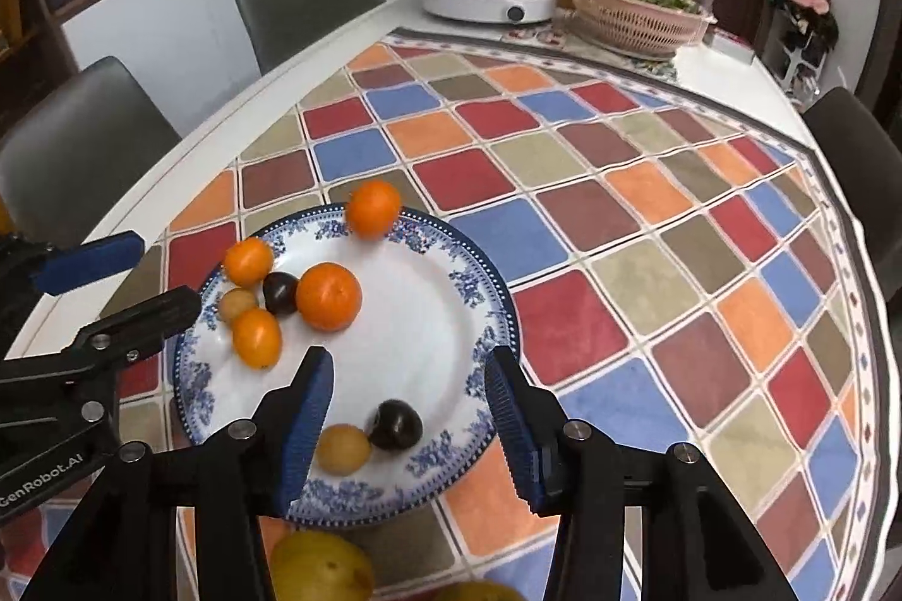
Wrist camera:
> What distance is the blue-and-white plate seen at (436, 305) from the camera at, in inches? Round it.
roughly 9 in
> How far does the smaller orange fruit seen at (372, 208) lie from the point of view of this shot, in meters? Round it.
roughly 0.26 m
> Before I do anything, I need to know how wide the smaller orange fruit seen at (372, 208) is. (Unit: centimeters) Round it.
roughly 3 cm
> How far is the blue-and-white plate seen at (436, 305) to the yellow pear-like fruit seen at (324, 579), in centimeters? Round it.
roughly 17 cm
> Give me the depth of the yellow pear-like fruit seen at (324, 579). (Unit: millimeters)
roughly 115 mm
